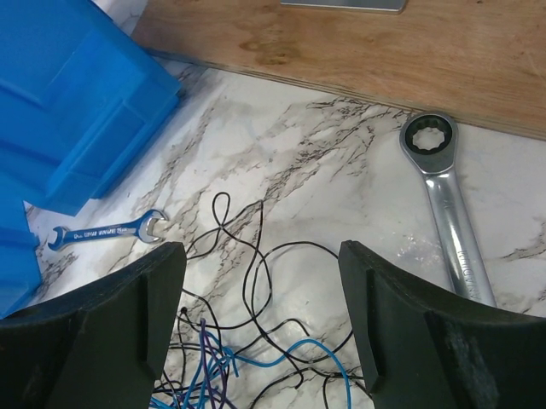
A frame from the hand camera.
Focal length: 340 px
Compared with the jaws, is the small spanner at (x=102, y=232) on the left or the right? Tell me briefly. Looks like left.
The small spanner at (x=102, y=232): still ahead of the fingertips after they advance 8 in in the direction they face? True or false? False.
